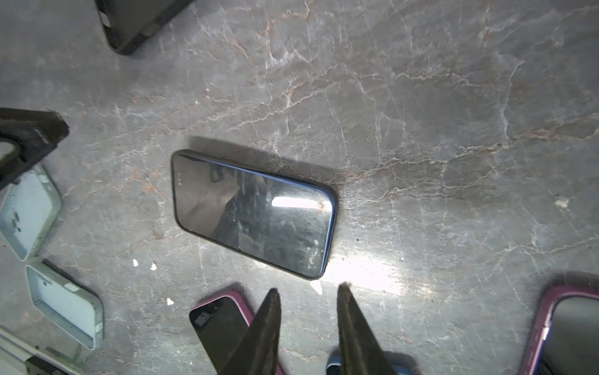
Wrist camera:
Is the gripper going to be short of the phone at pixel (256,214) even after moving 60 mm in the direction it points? yep
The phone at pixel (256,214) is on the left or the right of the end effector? left
